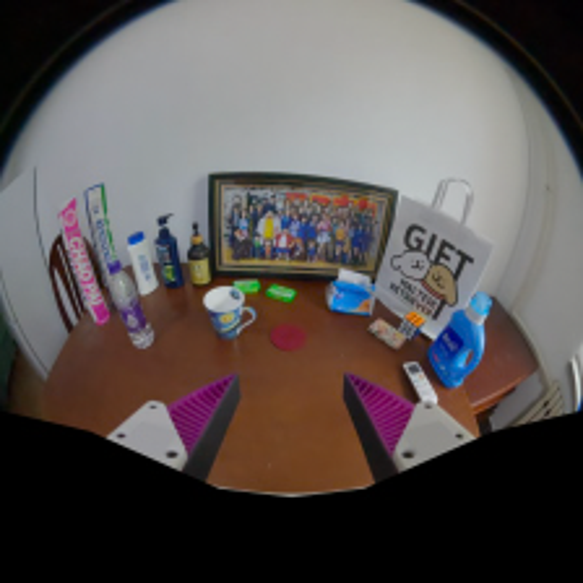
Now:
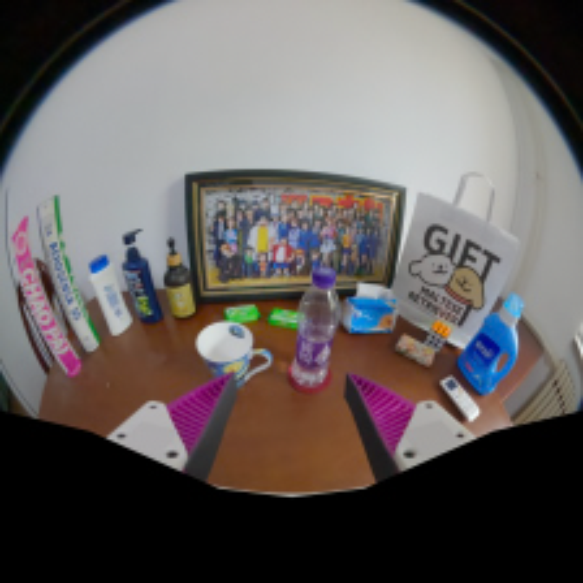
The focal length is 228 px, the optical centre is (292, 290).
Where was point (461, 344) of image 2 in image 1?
[433, 336]
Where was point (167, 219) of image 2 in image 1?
[194, 207]
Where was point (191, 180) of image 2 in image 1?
[213, 178]
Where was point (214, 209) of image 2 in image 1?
[231, 202]
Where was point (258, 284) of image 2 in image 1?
[263, 264]
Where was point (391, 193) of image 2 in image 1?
[385, 196]
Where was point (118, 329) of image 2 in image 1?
[146, 290]
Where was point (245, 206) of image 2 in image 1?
[256, 201]
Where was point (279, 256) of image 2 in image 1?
[281, 243]
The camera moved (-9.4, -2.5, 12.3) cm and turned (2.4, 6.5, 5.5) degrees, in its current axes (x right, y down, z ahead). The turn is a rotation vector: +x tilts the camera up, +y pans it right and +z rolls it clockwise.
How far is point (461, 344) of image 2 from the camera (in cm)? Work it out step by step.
Same point in image 1: (433, 336)
Lens distortion: too large to triangulate
Depth: about 47.5 cm
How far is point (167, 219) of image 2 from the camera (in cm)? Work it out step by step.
Same point in image 1: (194, 207)
Lens distortion: too large to triangulate
Depth: about 53.4 cm
